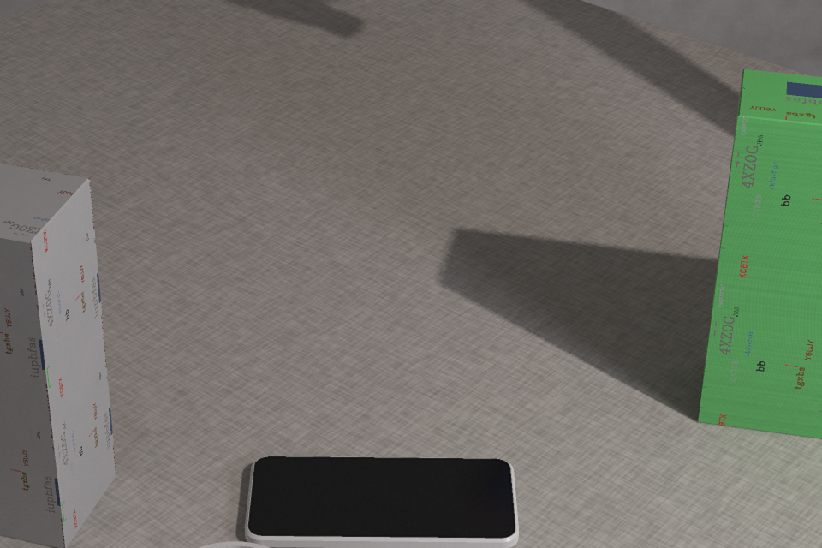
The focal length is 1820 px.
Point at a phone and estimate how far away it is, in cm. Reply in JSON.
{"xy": [381, 503], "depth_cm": 103.5}
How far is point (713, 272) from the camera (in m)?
1.262
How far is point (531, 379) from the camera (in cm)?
115.2
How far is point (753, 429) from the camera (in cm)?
111.2
